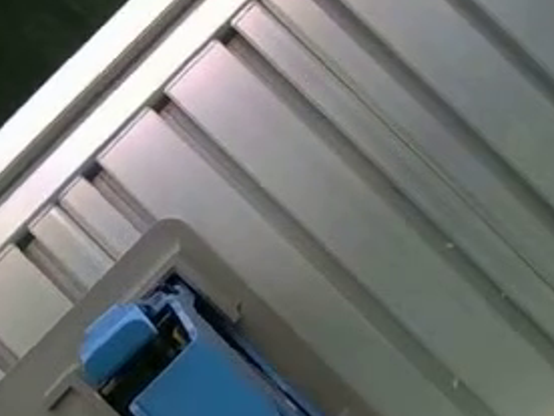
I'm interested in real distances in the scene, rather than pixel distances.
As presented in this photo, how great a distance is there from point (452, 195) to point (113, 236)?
0.142 metres

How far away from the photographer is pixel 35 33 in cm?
113.2

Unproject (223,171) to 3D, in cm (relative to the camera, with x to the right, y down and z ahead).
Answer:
(-2.2, -1.5, 33.0)

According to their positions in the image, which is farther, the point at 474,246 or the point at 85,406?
the point at 474,246

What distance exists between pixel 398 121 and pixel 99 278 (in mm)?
139

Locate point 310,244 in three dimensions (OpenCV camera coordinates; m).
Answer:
(0.013, 0.015, 0.332)

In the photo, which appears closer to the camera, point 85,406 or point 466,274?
point 85,406

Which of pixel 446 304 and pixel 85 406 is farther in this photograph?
pixel 446 304

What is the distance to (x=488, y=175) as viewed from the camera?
0.338 m

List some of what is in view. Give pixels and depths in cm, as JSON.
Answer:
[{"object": "disk", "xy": [197, 408], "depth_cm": 16.7}]

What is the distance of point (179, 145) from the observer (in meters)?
0.327

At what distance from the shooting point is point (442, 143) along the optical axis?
1.104ft

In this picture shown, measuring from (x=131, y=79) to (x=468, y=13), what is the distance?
14.5cm

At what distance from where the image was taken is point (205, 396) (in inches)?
6.59

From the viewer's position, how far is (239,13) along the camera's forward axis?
1.087ft

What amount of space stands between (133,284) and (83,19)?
904 mm

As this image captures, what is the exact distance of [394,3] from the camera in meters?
0.336

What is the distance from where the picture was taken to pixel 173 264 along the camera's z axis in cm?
31.5
